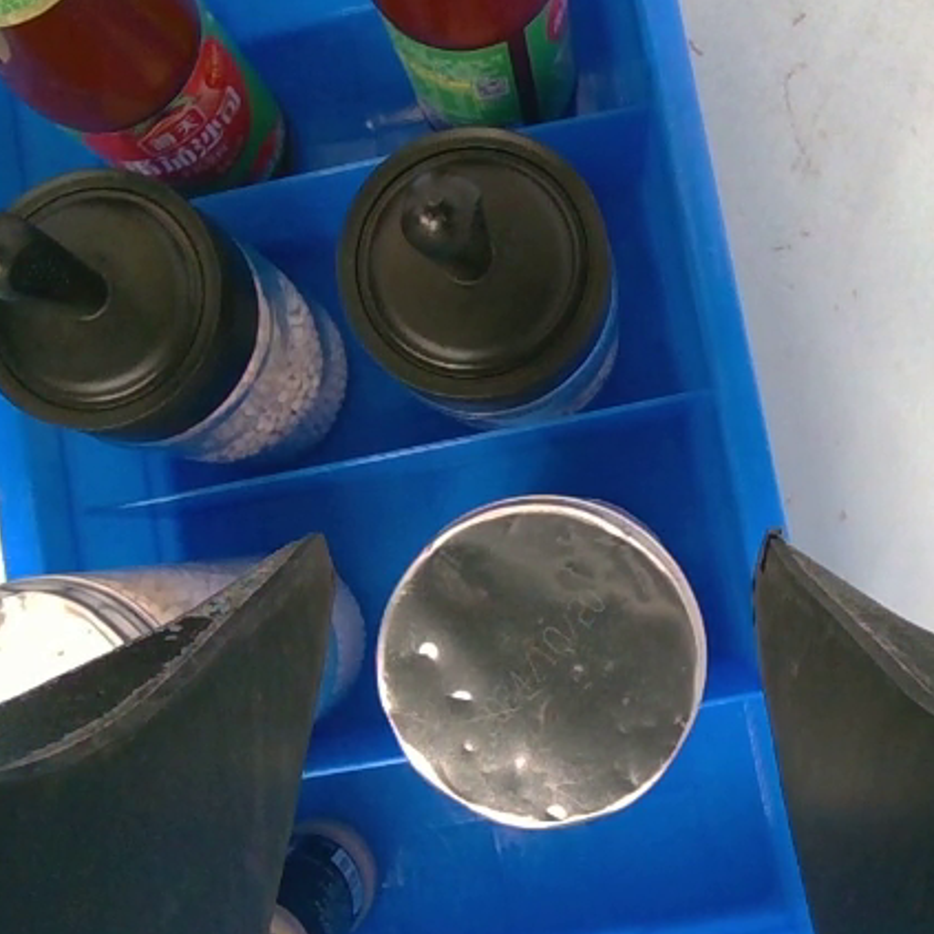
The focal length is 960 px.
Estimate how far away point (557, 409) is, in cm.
25.7
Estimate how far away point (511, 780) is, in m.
0.16
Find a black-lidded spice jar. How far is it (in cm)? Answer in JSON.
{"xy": [473, 248], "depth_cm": 18.7}
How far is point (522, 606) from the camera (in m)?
0.17
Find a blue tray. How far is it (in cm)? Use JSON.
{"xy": [648, 899], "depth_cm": 30.8}
